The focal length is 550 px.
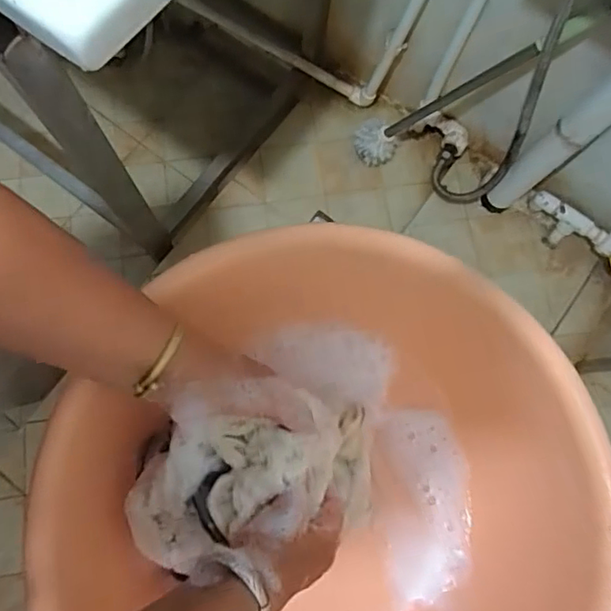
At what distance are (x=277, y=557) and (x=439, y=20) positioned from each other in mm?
742

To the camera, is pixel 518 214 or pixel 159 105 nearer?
pixel 518 214

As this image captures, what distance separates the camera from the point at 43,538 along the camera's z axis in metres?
0.356

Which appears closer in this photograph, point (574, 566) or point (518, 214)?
point (574, 566)

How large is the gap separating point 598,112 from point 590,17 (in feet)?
0.357

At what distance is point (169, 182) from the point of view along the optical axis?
117.4 centimetres

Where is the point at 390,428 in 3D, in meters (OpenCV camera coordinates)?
(0.076, 0.107, 0.513)

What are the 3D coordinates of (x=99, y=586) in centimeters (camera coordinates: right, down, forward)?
(-16.1, 21.5, 44.9)

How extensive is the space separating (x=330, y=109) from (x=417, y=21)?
0.820 feet

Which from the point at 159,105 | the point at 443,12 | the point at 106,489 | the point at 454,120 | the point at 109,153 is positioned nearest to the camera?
the point at 106,489

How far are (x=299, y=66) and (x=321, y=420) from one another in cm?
76.1

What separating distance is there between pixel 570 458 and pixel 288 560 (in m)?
0.203

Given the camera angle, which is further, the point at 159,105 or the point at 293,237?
the point at 159,105

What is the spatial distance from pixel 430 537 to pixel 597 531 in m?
0.155

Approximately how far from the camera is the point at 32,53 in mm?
380

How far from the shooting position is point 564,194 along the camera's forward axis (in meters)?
0.933

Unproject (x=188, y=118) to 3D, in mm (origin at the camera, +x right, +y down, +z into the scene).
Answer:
(-278, -448, 1235)

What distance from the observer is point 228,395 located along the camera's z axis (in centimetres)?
36.0

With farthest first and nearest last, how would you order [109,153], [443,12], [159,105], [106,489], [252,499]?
1. [159,105]
2. [443,12]
3. [109,153]
4. [106,489]
5. [252,499]

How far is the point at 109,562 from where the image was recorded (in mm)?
455

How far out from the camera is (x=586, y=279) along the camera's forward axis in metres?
0.959

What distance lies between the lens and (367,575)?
19.68 inches

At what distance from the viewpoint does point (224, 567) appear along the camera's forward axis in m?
0.347
